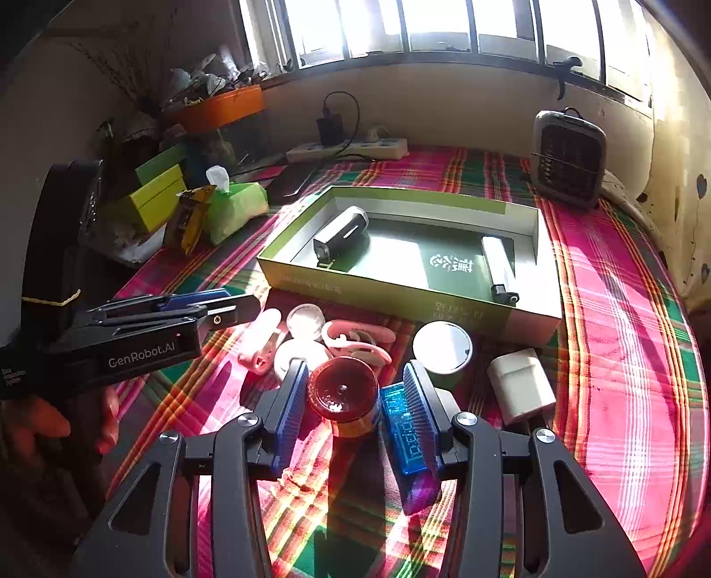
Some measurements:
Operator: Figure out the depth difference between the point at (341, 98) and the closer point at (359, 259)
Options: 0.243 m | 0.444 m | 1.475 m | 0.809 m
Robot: 0.243 m
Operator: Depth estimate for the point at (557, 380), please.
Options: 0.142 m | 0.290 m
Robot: 0.142 m
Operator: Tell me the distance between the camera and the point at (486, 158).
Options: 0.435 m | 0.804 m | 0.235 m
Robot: 0.435 m
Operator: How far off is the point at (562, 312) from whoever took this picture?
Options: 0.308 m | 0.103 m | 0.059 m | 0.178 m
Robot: 0.178 m
